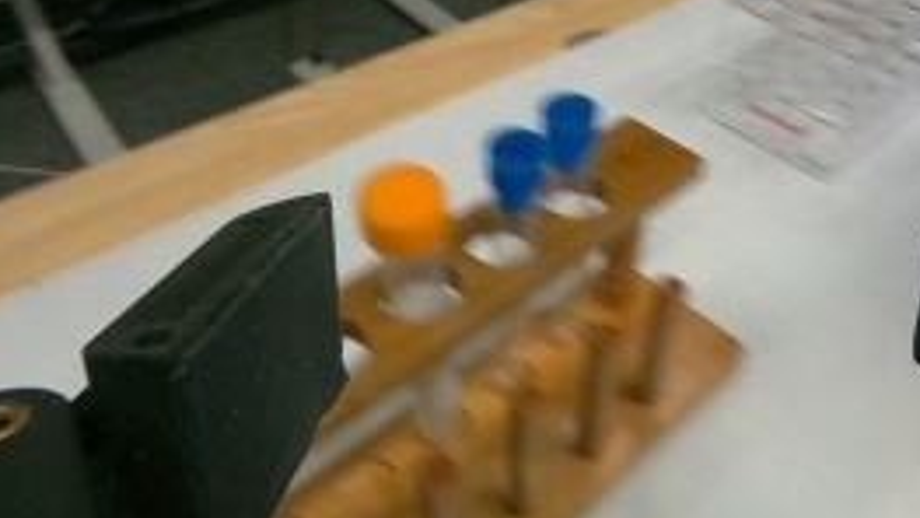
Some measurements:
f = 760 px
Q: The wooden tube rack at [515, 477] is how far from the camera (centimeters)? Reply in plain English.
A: In camera coordinates, the wooden tube rack at [515, 477] has a depth of 22 cm.
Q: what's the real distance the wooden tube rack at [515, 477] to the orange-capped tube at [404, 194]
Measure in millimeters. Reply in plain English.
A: The distance separating the wooden tube rack at [515, 477] and the orange-capped tube at [404, 194] is roughly 94 mm.
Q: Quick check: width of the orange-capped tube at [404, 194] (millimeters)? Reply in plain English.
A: The orange-capped tube at [404, 194] measures 16 mm across.
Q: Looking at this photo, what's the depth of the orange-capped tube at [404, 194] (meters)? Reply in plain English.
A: From the viewpoint of this photo, the orange-capped tube at [404, 194] is 0.17 m away.
